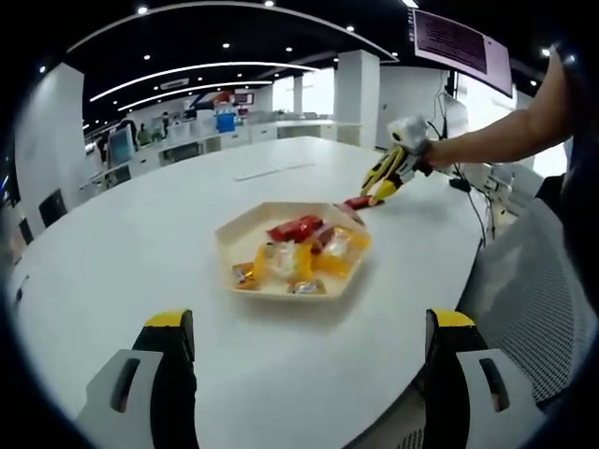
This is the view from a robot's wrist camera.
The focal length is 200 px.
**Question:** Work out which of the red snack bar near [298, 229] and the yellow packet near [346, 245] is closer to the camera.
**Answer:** the yellow packet

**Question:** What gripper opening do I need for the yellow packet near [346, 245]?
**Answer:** 4.1 cm

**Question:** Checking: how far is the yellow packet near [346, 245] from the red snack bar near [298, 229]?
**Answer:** 7.9 cm

